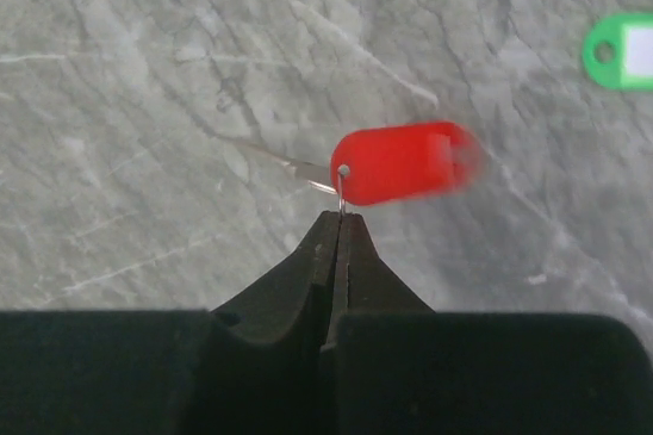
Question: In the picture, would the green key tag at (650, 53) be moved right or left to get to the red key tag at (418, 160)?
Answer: Left.

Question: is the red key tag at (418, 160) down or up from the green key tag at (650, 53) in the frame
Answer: Down.

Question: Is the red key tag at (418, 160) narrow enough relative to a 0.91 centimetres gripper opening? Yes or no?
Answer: No.

